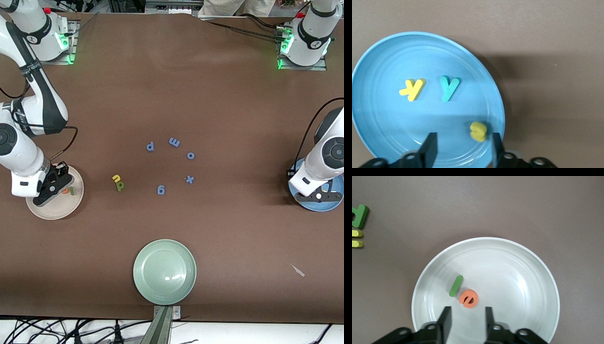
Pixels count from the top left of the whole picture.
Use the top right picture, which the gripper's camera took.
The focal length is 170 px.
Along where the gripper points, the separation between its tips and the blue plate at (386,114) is 0.063 m.
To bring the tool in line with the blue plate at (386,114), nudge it left.
